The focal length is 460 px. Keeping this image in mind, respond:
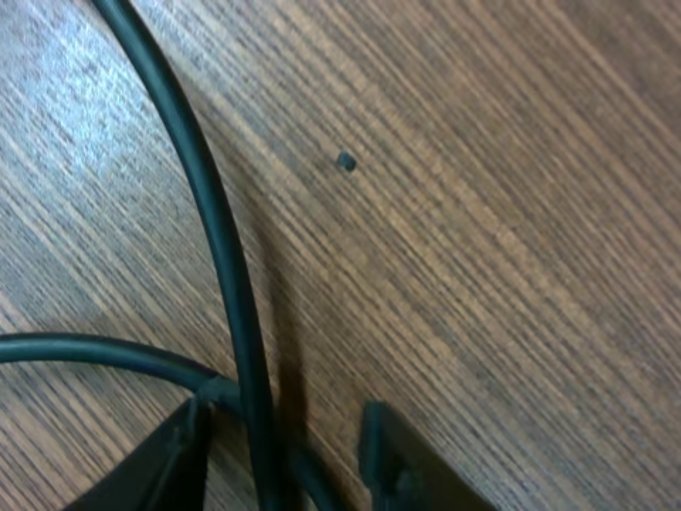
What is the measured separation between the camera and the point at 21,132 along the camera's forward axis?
0.095 m

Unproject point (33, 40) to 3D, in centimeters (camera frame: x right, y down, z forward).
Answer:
(-6.9, -4.9, 9.6)

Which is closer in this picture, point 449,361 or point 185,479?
point 185,479

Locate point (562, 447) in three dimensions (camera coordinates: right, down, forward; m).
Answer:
(0.048, 0.042, 0.105)

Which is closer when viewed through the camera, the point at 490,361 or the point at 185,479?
the point at 185,479

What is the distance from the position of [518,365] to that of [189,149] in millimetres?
84

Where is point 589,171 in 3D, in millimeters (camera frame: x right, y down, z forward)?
(54, -19, 107)

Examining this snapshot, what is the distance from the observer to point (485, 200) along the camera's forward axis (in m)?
0.105

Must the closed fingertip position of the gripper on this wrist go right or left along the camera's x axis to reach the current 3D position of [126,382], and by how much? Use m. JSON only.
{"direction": "left", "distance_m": 0.036}

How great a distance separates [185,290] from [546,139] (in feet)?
0.284

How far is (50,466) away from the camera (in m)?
0.094

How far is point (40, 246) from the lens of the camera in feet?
0.312

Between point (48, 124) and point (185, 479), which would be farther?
point (48, 124)

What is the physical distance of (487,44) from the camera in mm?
106

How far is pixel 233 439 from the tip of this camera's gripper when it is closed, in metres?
0.014

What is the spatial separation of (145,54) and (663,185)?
117 mm

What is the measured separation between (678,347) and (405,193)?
68mm

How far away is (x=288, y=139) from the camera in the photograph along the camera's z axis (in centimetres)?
10.1

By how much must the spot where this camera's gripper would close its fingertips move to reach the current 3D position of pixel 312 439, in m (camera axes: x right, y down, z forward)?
(0.004, 0.005, 0.006)

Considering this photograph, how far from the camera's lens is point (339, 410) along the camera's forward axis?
0.330 feet

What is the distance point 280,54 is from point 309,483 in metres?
0.094

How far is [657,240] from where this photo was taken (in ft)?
0.355

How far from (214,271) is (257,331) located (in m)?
0.017

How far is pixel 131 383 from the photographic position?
0.096 m
